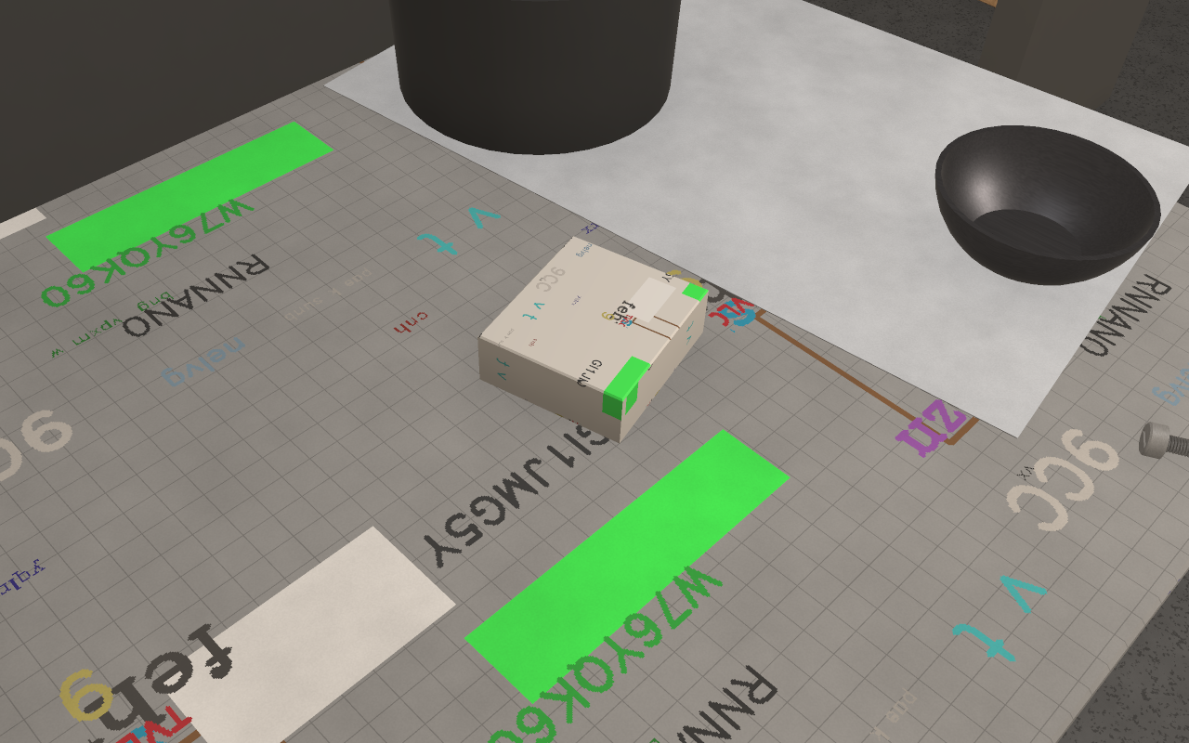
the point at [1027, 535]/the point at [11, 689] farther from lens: the point at [1027, 535]
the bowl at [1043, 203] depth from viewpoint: 625 millimetres
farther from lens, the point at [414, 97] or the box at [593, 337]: the point at [414, 97]
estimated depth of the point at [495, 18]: 592 millimetres
